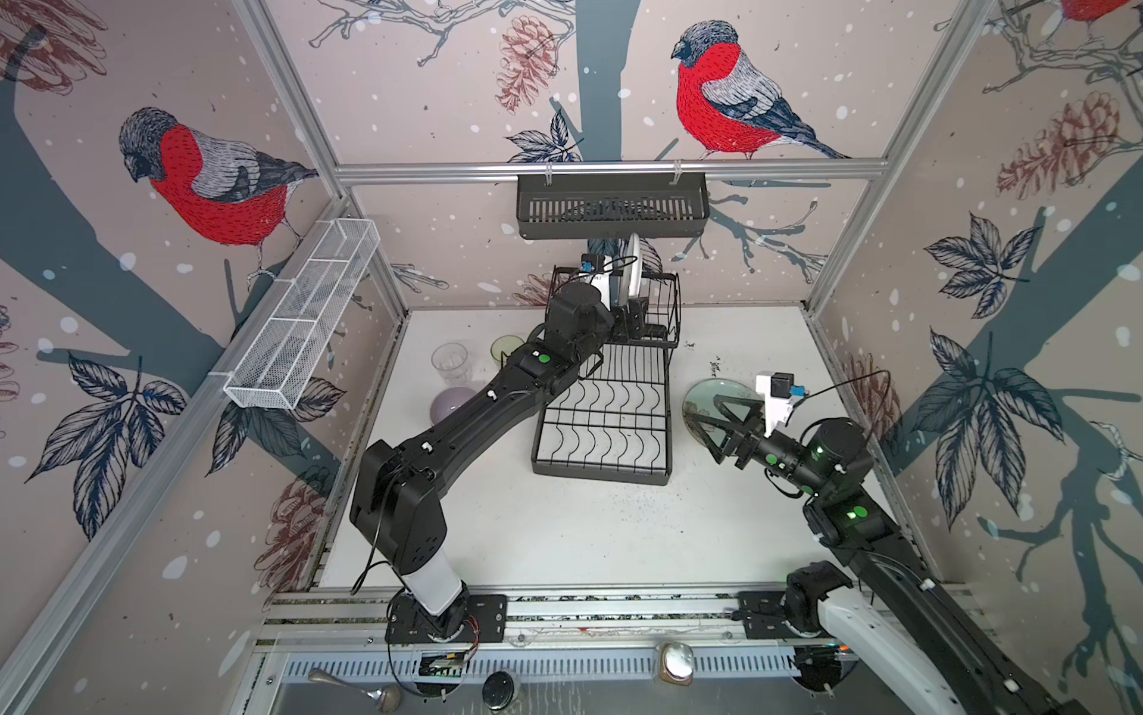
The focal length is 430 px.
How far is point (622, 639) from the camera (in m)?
0.736
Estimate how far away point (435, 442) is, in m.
0.476
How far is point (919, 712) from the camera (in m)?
0.500
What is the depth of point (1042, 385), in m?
0.627
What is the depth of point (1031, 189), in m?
0.635
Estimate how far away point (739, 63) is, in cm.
82.4
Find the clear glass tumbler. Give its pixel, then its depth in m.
(450, 360), 1.081 m
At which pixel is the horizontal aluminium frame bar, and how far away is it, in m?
(527, 168), 0.939 m
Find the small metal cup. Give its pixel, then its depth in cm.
(677, 668), 61.3 cm
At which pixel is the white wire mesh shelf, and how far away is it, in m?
(282, 356), 0.730 m
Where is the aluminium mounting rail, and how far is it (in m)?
(537, 616), 0.763 m
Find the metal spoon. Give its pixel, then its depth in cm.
(387, 697), 66.9 cm
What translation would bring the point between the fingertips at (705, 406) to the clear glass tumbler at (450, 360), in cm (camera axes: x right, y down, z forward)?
-53.2, -6.0, 37.5
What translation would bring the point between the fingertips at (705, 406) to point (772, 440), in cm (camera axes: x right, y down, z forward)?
7.7, 4.0, -7.4
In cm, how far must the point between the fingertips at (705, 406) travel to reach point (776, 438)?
11.8
